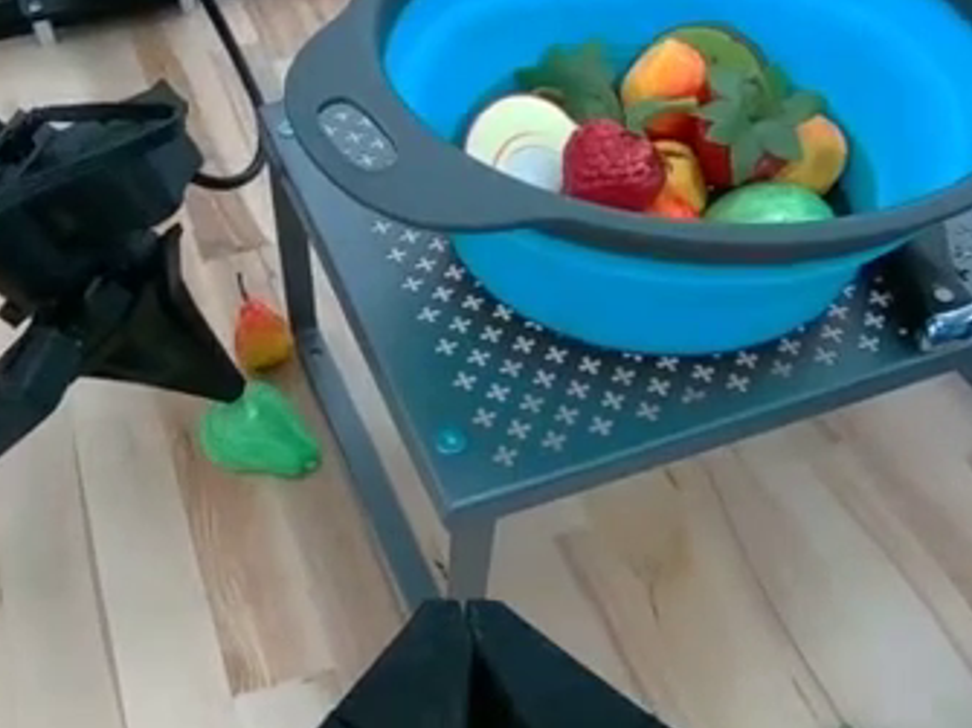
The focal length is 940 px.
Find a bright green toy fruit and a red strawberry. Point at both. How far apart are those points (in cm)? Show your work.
Bright green toy fruit: pixel (764, 201), depth: about 30.1 cm
Red strawberry: pixel (610, 155), depth: about 28.5 cm
Difference in the image plane: about 5.4 cm
Depth difference = 30.1 - 28.5 = 1.6 cm
Total distance = sqrt(difference in the image plane^2 + depth difference^2) = sqrt(5.4^2 + 1.6^2) = 5.6 cm
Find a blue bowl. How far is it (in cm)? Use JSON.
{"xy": [918, 33], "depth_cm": 30.0}
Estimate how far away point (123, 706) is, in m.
0.388
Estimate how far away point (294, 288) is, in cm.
48.2
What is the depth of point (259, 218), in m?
0.559
